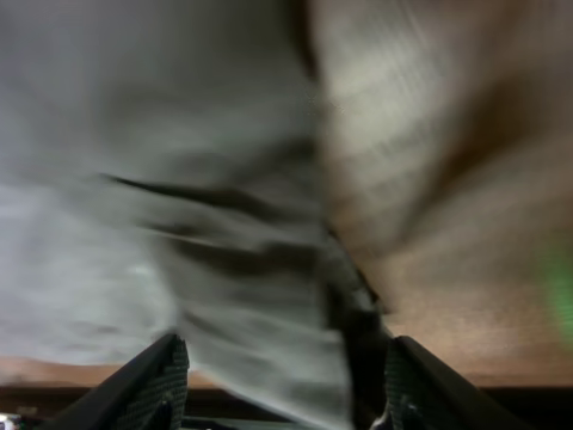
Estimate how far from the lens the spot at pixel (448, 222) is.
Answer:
8.6 cm
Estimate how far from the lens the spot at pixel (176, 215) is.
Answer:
10.0 cm
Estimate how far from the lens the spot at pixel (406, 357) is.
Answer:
8.2 cm
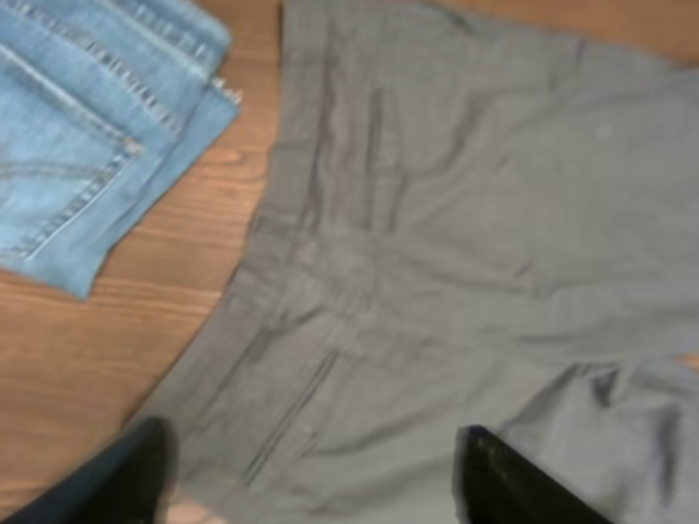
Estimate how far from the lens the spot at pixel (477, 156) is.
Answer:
46.8 cm
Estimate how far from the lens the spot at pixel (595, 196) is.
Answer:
48.7 cm
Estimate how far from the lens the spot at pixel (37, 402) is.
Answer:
37.0 cm
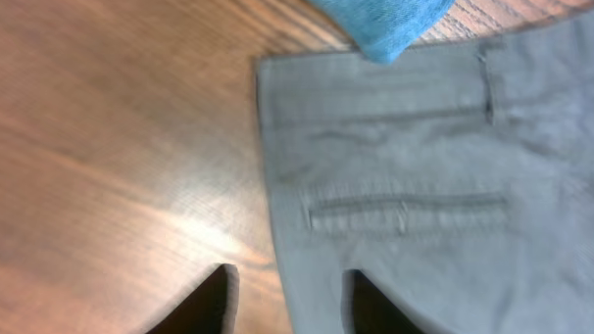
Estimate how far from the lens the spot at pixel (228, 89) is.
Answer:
19.6 cm
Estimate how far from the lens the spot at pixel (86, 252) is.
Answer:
24.2 cm
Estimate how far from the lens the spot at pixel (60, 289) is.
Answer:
25.6 cm
